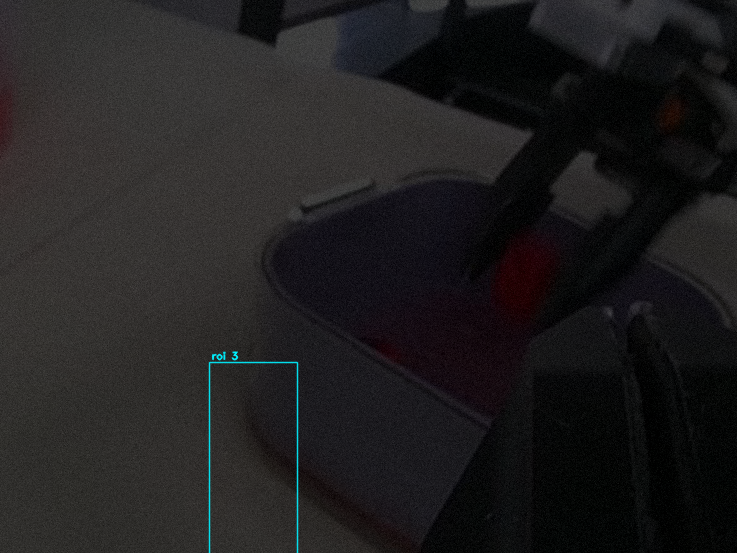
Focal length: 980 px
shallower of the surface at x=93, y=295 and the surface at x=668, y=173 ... surface at x=668, y=173
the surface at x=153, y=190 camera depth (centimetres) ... 51.2
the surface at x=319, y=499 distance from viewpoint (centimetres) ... 34.3
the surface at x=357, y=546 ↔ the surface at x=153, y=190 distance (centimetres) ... 24.9
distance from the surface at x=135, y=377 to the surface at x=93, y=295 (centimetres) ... 5.9
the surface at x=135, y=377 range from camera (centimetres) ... 38.6
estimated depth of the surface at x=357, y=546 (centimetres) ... 32.8
